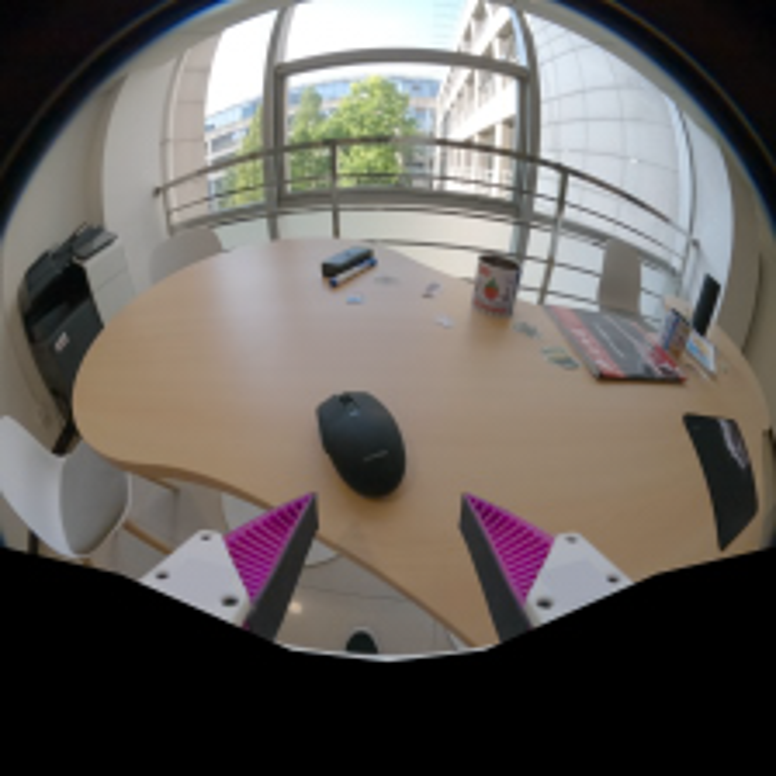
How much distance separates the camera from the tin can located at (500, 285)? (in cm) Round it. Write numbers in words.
forty-two centimetres
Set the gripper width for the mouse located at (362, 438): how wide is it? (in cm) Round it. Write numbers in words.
six centimetres
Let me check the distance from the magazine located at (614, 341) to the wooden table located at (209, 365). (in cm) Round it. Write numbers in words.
sixty-five centimetres
